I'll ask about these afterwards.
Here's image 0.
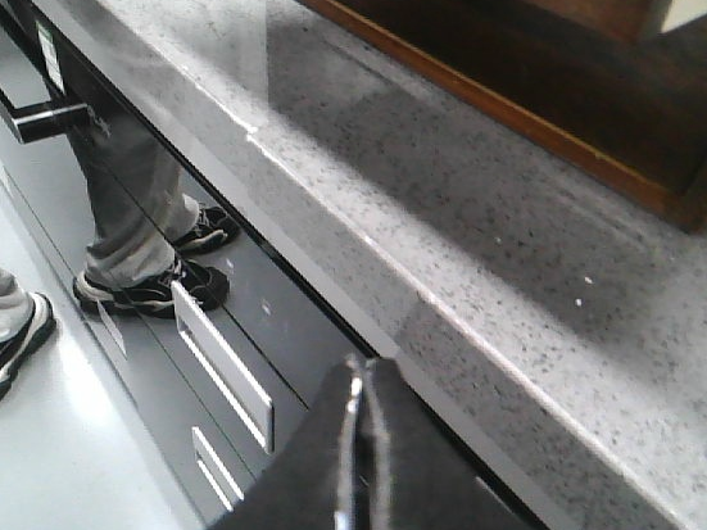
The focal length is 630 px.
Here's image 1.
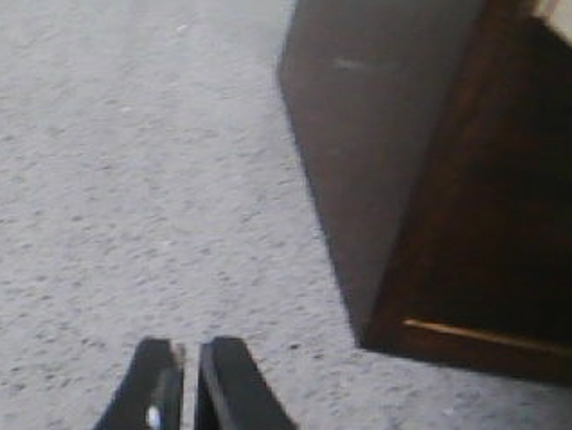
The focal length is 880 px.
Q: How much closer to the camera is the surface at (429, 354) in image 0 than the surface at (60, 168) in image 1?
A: 93 mm
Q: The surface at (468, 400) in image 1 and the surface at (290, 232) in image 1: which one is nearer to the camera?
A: the surface at (468, 400) in image 1
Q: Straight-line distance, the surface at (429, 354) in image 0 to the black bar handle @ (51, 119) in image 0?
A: 630 mm
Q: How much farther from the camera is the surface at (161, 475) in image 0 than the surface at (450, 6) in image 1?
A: 821 mm
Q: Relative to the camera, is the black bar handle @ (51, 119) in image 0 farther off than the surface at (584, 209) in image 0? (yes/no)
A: yes
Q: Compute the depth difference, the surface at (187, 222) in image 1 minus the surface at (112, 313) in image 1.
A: 64 mm
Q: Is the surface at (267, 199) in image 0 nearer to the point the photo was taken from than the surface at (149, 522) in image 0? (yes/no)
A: yes
